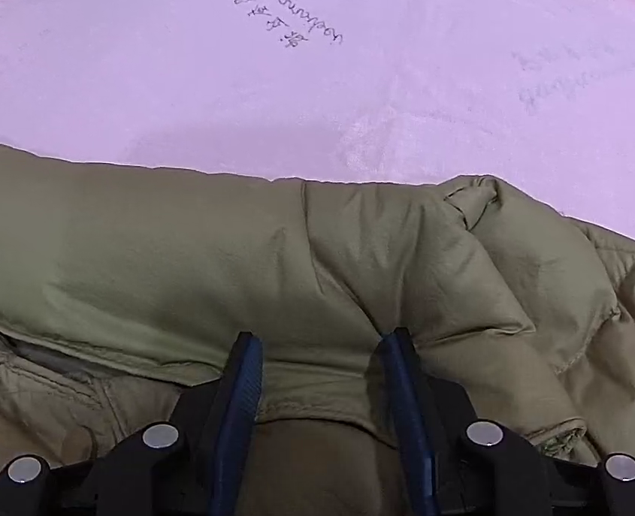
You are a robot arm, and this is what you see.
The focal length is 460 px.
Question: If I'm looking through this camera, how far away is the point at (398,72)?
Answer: 18.9 centimetres

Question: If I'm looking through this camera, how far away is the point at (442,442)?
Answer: 7.5 centimetres

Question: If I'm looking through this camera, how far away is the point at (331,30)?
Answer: 20.7 centimetres

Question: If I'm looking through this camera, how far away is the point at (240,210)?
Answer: 11.6 centimetres

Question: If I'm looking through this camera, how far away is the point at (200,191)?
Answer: 12.1 centimetres

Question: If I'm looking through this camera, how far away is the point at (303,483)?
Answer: 9.1 centimetres

